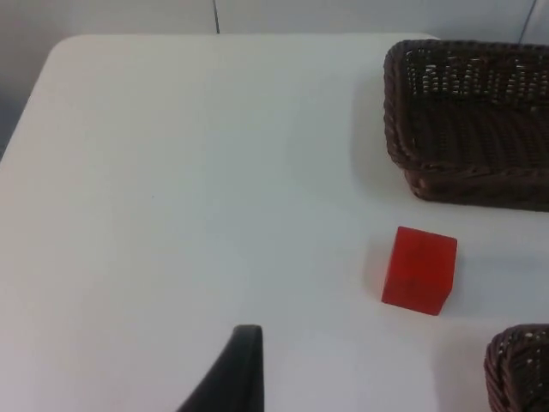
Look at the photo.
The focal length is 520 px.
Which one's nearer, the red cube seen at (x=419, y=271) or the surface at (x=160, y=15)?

The red cube seen at (x=419, y=271).

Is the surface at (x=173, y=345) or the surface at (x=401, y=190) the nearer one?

The surface at (x=173, y=345).

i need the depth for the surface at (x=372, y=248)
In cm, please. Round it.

49 cm.

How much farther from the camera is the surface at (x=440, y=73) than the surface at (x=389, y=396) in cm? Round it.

16 cm.

